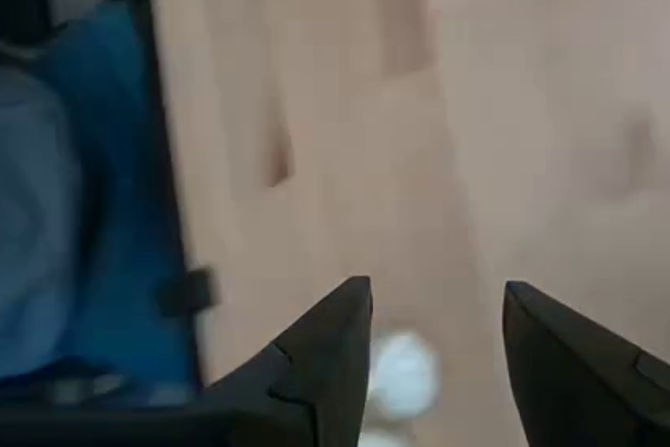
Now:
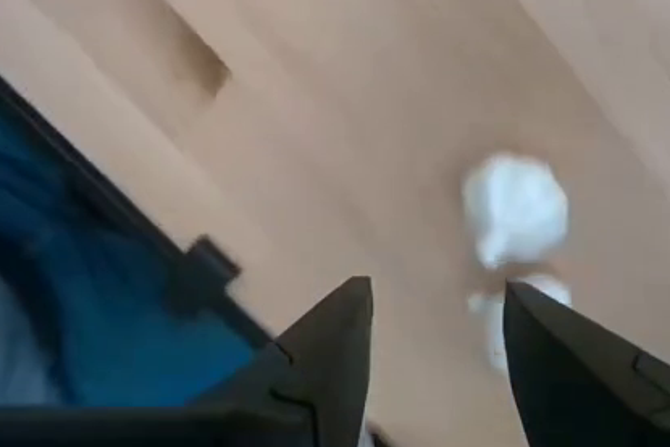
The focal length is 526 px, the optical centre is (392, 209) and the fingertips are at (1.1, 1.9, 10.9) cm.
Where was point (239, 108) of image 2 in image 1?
[283, 202]
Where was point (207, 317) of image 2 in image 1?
[175, 322]
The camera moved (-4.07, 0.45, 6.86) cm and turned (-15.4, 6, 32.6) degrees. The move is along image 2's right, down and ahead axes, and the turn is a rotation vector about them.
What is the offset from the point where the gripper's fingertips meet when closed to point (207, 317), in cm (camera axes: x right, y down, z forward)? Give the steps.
Same point in image 1: (175, 322)
Lens distortion: small
Without the rotation = (175, 322) rotated by (15.4, -6, -32.6) degrees = (180, 301)
Parallax in x = 180 − 207 = -27 px
Pixels from centre = 180 − 392 = -212 px
Depth = (focal length × move right − pixels from centre × move ahead) / parallax = (526 × (-4.07) − (-212) × 6.86) / (-27) = (-2140.82 − (-1454.32)) / (-27) = -686.5 / (-27) = 25.4 cm
Right of the camera = (x − centre x) × depth / focal length = (207 − 392) × 25.4 / 526 = -8.9 cm
Down from the camera = (y − centre y) × depth / focal length = (317 − 209) × 25.4 / 526 = 5.2 cm
From the fingertips = (right, down, depth) − fingertips = (-8.9, 5.2, 25.4) − (1.1, 1.9, 10.9) = (-10.0, 3.3, 14.5) cm
Would closing now pinch that exact spot? no
